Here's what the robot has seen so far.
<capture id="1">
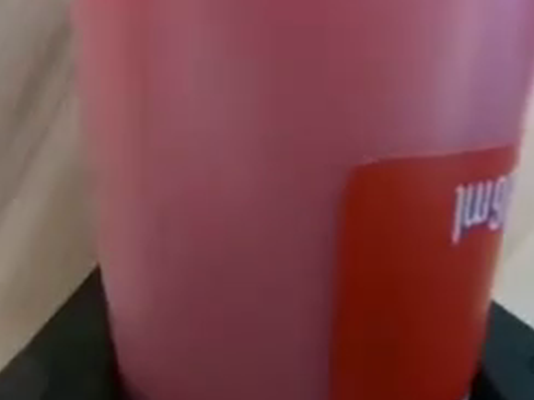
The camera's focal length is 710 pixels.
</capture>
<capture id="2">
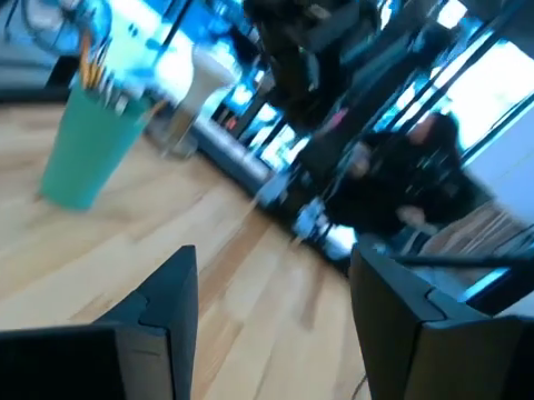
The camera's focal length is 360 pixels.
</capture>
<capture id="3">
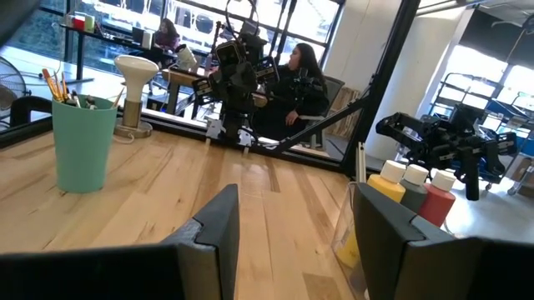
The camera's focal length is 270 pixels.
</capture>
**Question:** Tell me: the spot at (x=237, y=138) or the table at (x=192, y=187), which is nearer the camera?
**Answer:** the table at (x=192, y=187)

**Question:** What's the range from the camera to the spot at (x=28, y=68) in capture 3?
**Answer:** around 340.3cm

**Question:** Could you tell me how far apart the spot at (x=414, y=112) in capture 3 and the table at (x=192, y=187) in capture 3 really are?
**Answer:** around 439.2cm

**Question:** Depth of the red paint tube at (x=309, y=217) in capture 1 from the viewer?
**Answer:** around 6.3cm

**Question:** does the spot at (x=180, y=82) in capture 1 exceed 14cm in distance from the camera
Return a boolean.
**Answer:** false

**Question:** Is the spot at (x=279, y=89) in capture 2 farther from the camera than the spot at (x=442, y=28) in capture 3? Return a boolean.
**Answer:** false

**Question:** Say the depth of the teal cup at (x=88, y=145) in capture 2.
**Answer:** around 33.6cm

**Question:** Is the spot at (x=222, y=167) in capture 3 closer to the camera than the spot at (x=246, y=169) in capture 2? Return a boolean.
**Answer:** true

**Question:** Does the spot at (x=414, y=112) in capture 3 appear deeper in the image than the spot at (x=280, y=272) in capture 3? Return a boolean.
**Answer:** true

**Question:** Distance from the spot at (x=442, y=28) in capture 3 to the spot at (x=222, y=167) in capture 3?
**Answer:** around 448.8cm

